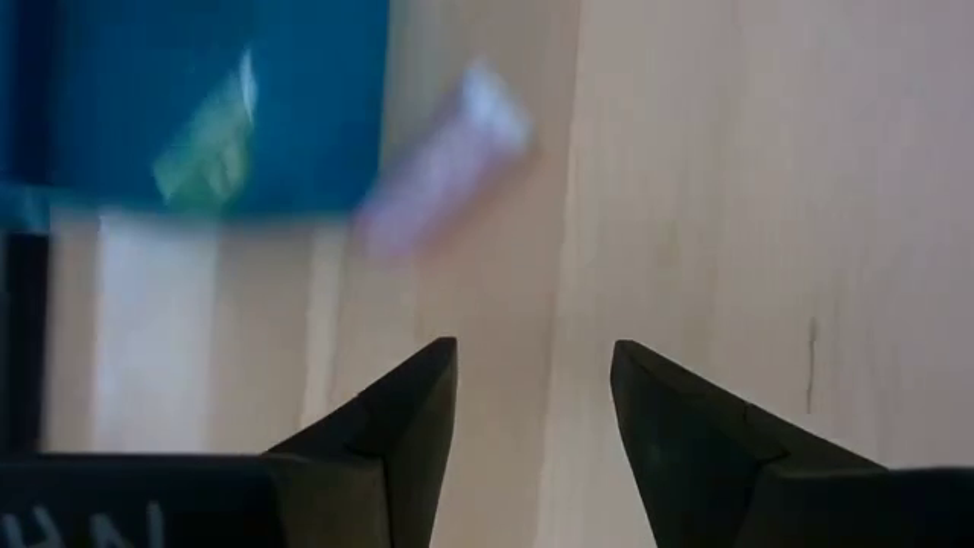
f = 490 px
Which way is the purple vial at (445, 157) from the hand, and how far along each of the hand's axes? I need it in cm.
2.4 left / 3.9 up / 5.4 forward
